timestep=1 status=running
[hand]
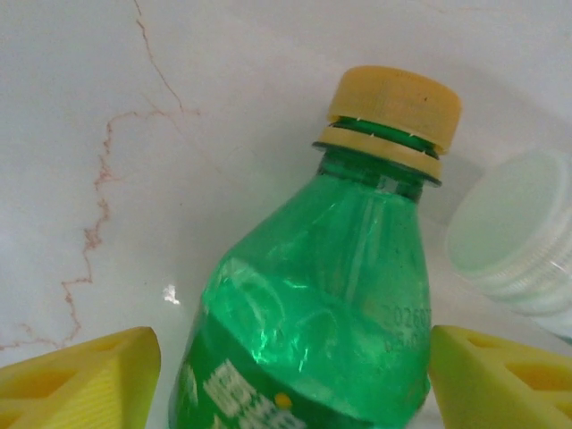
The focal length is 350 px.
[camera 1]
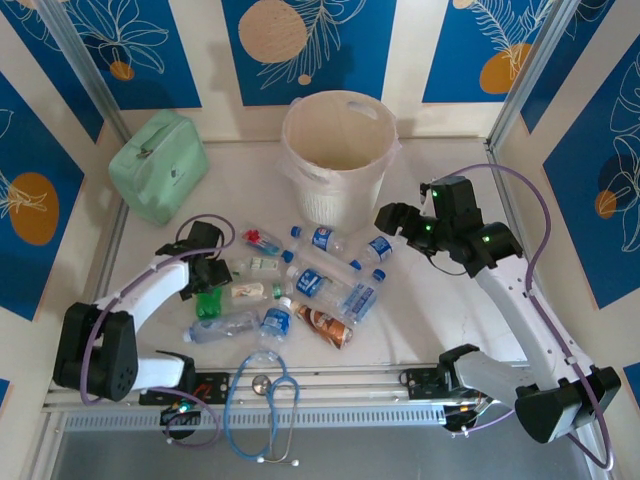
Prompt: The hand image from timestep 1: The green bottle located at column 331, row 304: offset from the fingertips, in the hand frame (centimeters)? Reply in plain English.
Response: In gripper coordinates, the offset from the fingertips to the green bottle located at column 331, row 304 is 0.7 centimetres to the right, 2.5 centimetres up and 1.4 centimetres back.

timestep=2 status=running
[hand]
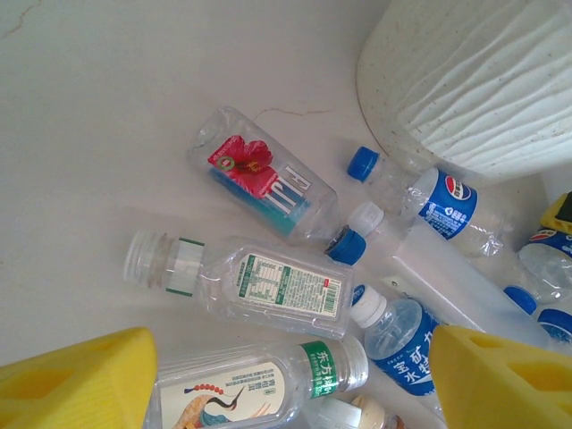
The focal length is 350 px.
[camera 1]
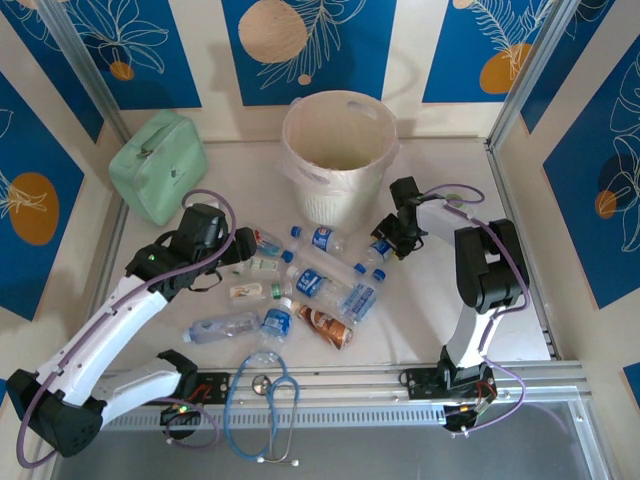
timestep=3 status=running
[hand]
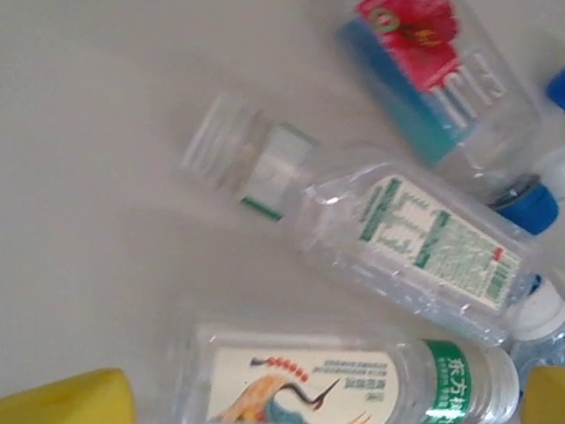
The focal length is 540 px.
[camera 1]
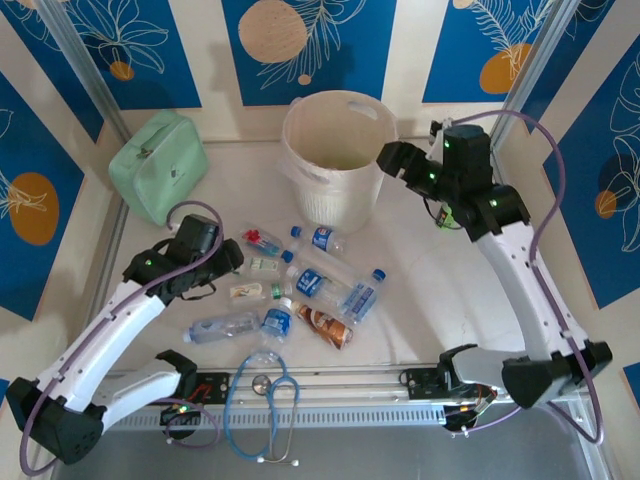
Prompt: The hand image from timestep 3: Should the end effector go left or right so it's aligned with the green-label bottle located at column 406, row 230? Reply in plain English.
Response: To bring the tool in line with the green-label bottle located at column 406, row 230, nudge it right.

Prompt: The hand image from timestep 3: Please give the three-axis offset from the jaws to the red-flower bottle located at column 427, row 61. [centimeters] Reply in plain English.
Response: The three-part move needed to put the fingertips on the red-flower bottle located at column 427, row 61 is 4.6 centimetres to the right, 2.3 centimetres up and 17.2 centimetres forward.

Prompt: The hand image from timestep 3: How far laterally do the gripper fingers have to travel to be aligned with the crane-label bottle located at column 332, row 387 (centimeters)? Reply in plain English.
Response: The side-to-side move that centers the gripper on the crane-label bottle located at column 332, row 387 is 0.3 centimetres to the right.

